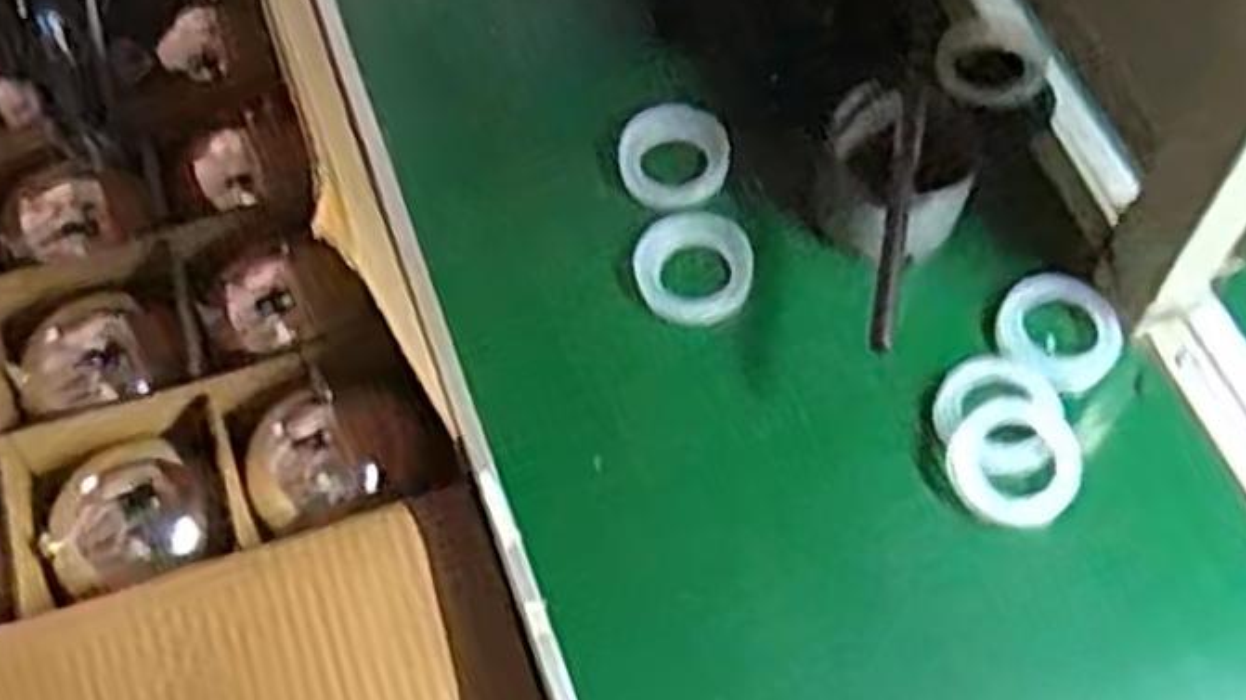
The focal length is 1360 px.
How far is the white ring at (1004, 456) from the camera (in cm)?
63.0
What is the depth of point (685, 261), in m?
0.685
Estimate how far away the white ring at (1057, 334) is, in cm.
66.6
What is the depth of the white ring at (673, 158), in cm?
71.0
